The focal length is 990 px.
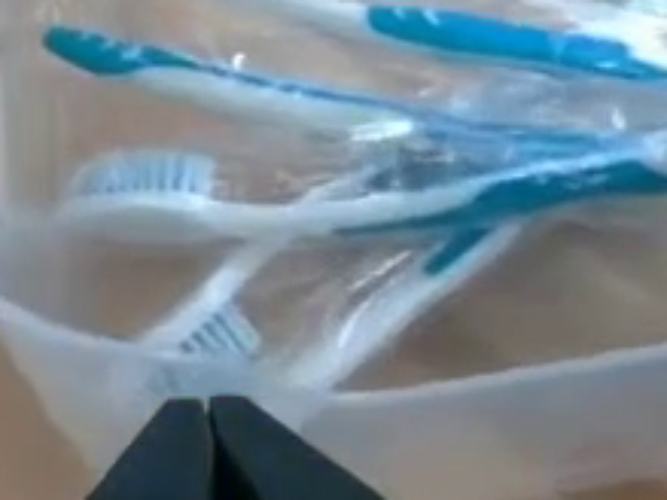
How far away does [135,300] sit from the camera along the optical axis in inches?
7.21

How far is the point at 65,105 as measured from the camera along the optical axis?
0.20m

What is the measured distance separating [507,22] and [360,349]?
2.72 inches

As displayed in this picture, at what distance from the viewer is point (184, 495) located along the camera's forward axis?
0.08 m

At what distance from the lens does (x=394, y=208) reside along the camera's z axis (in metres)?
0.18

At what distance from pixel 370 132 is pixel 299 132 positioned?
0.01 meters

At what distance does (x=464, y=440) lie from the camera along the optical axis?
160mm

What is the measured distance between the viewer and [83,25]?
199mm

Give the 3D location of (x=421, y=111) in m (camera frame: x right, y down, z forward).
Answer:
(0.015, -0.025, 0.189)

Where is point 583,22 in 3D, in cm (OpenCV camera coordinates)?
(4.6, -4.3, 20.2)

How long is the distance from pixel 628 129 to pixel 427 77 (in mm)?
36

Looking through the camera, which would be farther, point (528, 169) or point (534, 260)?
point (534, 260)

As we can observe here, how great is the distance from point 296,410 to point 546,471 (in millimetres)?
47

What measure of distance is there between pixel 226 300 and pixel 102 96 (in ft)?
0.18

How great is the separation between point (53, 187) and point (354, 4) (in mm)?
69

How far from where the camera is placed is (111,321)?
181 mm

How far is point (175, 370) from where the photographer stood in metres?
0.15

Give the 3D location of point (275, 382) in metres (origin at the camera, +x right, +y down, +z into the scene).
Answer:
(-0.010, 0.022, 0.163)

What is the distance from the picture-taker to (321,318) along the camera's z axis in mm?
178
